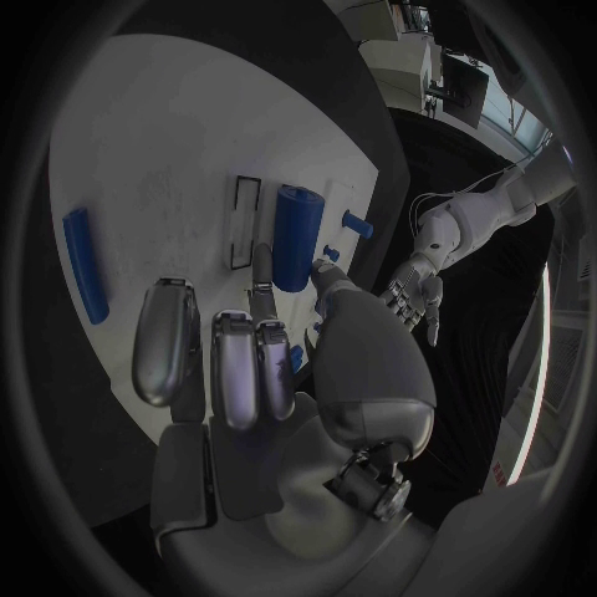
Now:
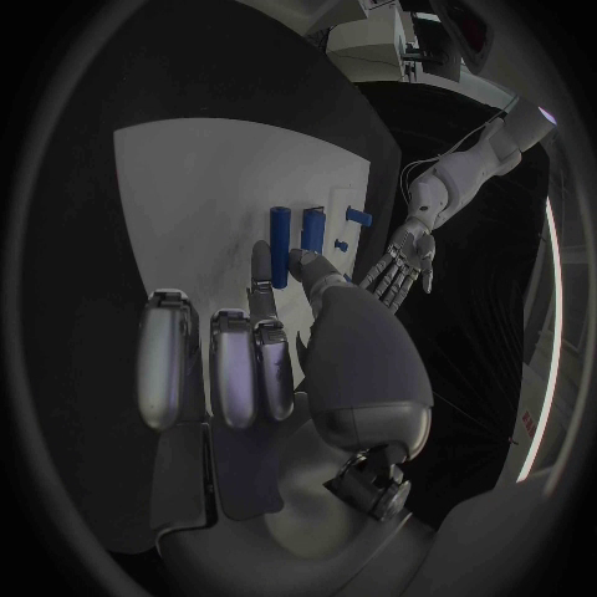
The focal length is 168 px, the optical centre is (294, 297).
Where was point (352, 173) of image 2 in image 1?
[357, 173]
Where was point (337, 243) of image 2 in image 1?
[327, 249]
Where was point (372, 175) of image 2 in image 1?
[378, 188]
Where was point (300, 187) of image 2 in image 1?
[289, 163]
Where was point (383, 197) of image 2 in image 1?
[385, 215]
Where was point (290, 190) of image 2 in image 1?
[274, 163]
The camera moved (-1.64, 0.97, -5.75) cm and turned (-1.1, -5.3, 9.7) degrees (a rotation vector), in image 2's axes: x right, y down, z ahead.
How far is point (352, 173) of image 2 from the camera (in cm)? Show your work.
Same point in image 1: (357, 173)
Lens distortion: too large to triangulate
Depth ≈ 27.7 cm
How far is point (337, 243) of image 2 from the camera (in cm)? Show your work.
Same point in image 1: (327, 249)
Lens distortion: too large to triangulate
Depth ≈ 29.7 cm
